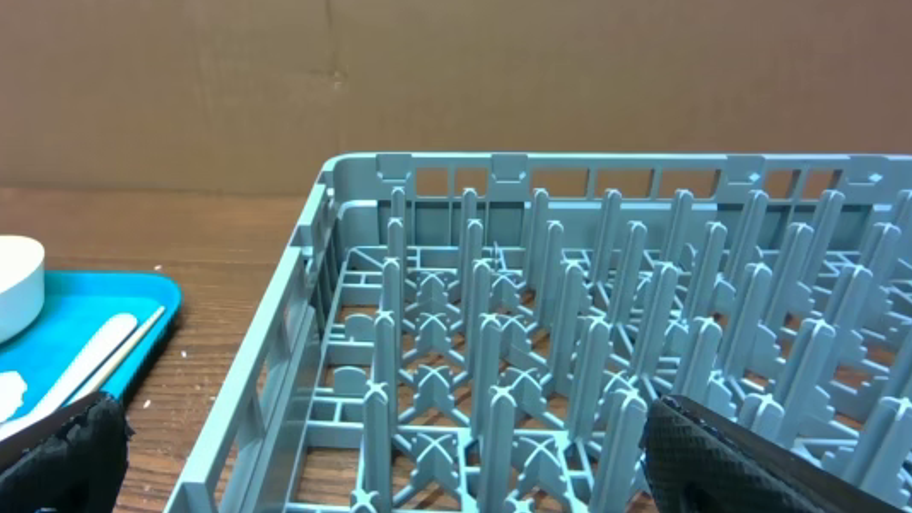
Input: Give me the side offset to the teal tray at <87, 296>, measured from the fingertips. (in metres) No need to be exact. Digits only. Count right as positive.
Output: -0.25
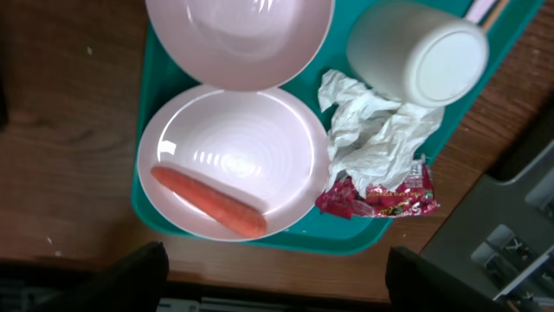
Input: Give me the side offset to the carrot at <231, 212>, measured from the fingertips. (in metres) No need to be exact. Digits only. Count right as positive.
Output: -0.05
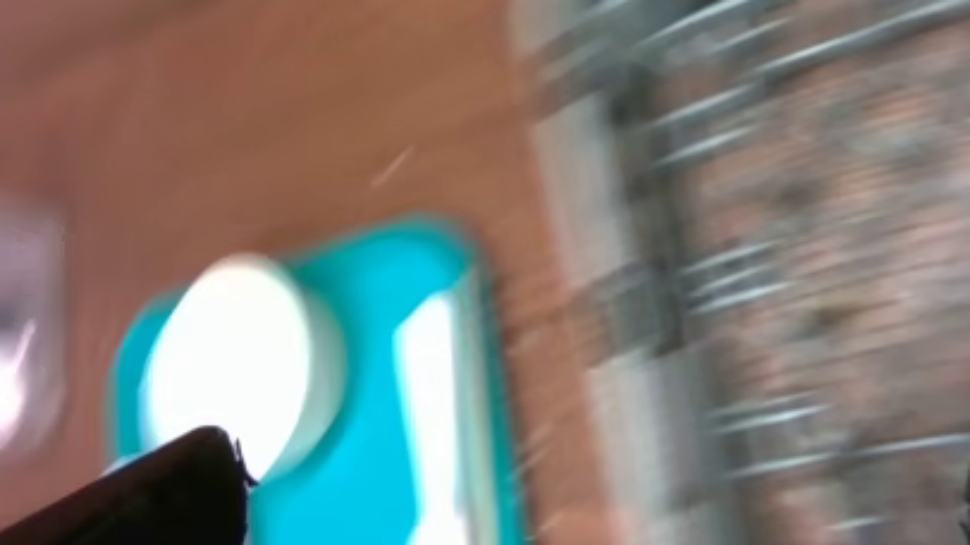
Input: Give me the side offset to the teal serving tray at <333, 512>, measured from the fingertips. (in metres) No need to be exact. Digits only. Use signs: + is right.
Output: -0.16
